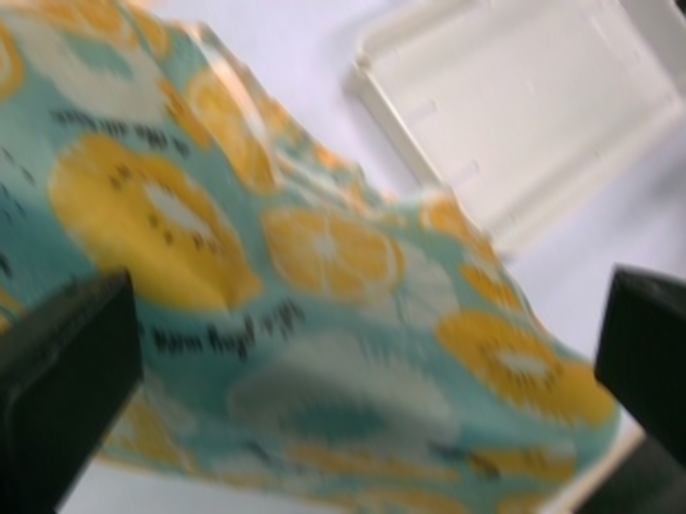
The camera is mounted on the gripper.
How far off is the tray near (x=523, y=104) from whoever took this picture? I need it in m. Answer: 0.437 m
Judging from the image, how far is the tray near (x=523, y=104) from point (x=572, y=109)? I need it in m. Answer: 0.052 m
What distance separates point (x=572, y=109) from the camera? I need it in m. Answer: 0.452 m
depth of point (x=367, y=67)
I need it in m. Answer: 0.369 m
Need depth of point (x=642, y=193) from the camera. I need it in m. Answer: 0.457 m
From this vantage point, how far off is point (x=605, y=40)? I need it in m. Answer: 0.478 m
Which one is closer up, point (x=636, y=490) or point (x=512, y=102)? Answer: Point (x=512, y=102)
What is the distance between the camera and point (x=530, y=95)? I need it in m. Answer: 0.441 m
